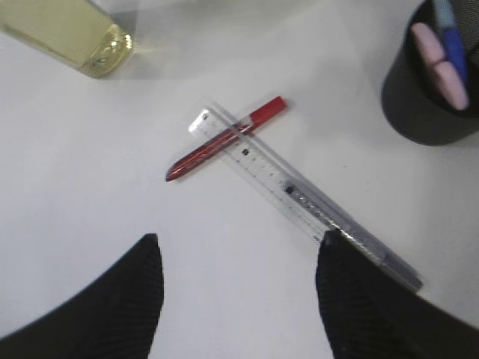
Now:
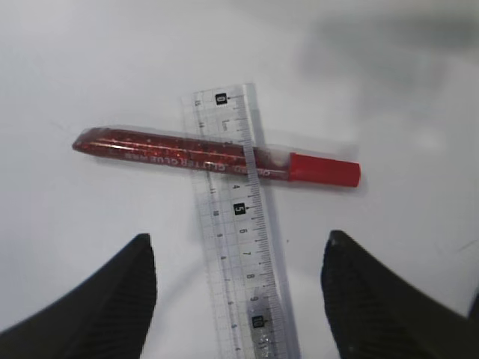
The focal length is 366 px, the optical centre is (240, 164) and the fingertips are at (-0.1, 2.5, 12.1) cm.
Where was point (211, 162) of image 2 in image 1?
[221, 144]
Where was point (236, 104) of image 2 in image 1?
[212, 112]
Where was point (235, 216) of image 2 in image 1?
[246, 156]
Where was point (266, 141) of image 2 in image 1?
[236, 118]
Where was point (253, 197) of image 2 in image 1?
[247, 143]
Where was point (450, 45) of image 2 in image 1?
out of view
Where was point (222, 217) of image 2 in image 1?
[241, 160]
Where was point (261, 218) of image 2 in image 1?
[257, 147]
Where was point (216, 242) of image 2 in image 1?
[247, 172]
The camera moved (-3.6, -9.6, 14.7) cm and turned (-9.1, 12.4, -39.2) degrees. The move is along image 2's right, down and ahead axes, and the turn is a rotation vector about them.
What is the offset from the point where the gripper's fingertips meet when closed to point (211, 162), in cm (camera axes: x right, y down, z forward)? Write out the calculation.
In image 1: (221, 144)
Lens distortion: small
Corrected for the turn = (221, 144) rotated by (9.1, -12.4, 39.2) degrees = (182, 52)
Disparity in y = 52 - 162 = -110 px
Pixels from centre = 52 - 164 = -112 px
Depth = (focal length · move down - pixels from centre · move ahead) / disparity = (366 · (-9.6) - (-112) · 14.7) / (-110) = (-3513.6 - (-1646.4)) / (-110) = -1867.2 / (-110) = 17.0 cm
Right of the camera = (x - centre x) · depth / focal length = (211 - 240) · 17.0 / 366 = -1.3 cm
Down from the camera = (y - centre y) · depth / focal length = (162 - 164) · 17.0 / 366 = -0.1 cm
Offset = (right, down, depth) - fingertips = (-1.3, -0.1, 17.0) - (-0.1, 2.5, 12.1) = (-1.2, -2.6, 4.9) cm
If I closed now, would that point be between the fingertips? no
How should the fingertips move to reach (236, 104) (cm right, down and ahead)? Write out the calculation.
In image 1: (212, 112)
Lens distortion: small
Corrected for the turn = (212, 112) rotated by (9.1, -12.4, 39.2) degrees = (196, 19)
Disparity in y = 19 - 104 = -85 px
Pixels from centre = 19 - 164 = -145 px
Depth = (focal length · move down - pixels from centre · move ahead) / disparity = (366 · (-9.6) - (-145) · 14.7) / (-85) = (-3513.6 - (-2131.5)) / (-85) = -1382.1 / (-85) = 16.3 cm
Right of the camera = (x - centre x) · depth / focal length = (236 - 240) · 16.3 / 366 = -0.2 cm
Down from the camera = (y - centre y) · depth / focal length = (104 - 164) · 16.3 / 366 = -2.7 cm
Offset = (right, down, depth) - fingertips = (-0.2, -2.7, 16.3) - (-0.1, 2.5, 12.1) = (-0.1, -5.2, 4.2) cm
If I closed now, would that point be between the fingertips? no
